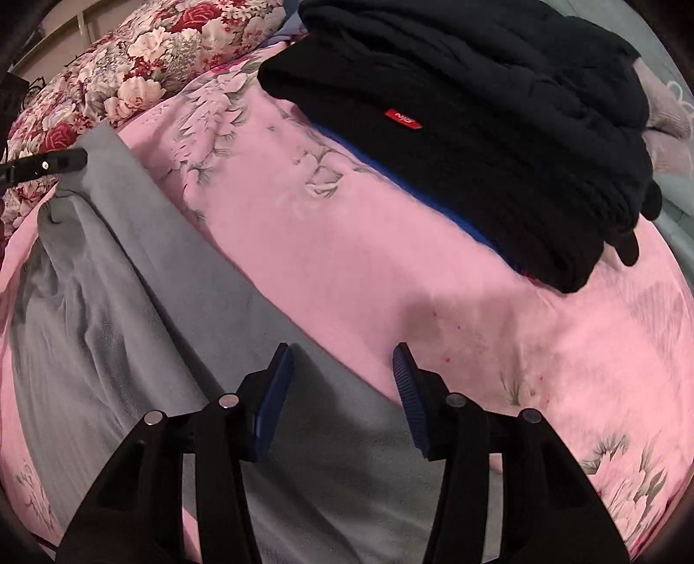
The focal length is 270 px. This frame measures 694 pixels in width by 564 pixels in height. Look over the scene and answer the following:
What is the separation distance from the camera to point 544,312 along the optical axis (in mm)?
122

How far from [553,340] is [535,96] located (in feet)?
0.422

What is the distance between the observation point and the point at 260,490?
88mm

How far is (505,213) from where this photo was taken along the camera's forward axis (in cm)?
11.5

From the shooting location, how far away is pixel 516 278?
0.127 m

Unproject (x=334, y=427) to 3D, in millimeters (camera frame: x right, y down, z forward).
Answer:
(-4, 68, 112)

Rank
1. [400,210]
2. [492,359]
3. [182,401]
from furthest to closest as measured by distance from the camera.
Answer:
[400,210] → [492,359] → [182,401]

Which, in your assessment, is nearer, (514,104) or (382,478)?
(514,104)

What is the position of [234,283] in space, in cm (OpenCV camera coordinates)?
(-5.9, 0.1, 13.7)

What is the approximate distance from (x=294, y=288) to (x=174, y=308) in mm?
69

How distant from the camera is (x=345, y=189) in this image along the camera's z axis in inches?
6.14

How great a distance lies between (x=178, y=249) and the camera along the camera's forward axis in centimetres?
13.4

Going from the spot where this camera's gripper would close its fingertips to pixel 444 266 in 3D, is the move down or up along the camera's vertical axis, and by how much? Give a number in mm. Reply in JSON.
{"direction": "up", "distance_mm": 45}

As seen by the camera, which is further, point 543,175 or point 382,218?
point 382,218

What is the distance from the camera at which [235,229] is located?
0.512 feet

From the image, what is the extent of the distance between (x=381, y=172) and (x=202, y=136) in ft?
0.580

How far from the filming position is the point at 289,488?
9.7cm

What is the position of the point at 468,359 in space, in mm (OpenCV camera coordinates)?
(64, 39, 121)

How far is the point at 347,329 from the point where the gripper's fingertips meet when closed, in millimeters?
14

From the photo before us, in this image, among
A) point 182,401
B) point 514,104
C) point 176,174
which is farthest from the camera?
point 176,174

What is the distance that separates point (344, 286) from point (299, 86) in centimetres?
14.6

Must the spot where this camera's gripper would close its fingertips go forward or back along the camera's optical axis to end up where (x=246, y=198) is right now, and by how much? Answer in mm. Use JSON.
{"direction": "forward", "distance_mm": 36}

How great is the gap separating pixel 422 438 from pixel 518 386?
0.087m

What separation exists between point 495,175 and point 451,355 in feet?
0.306

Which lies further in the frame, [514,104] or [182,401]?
[182,401]

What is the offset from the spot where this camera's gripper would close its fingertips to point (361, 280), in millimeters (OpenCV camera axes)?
(9, -37, 11)

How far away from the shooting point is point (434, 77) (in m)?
0.097
